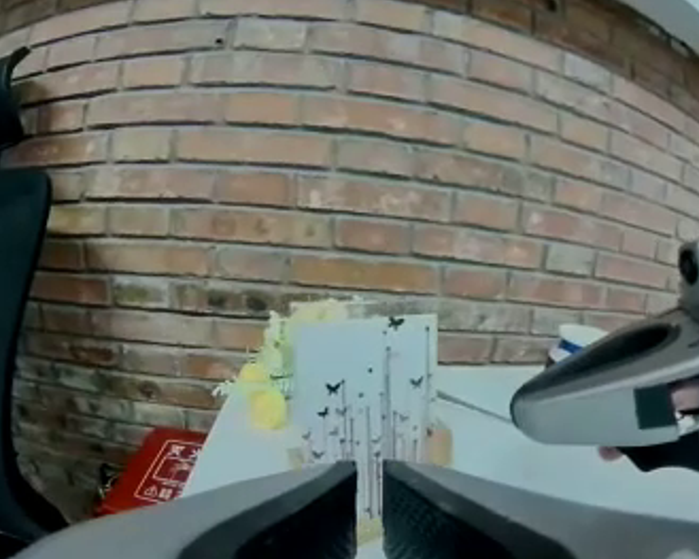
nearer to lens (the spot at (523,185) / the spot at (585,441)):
spot at (585,441)
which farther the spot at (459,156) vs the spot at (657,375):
spot at (459,156)
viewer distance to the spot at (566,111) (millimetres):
455
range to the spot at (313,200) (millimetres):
475
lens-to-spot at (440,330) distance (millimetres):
522
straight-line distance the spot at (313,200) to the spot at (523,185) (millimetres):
342
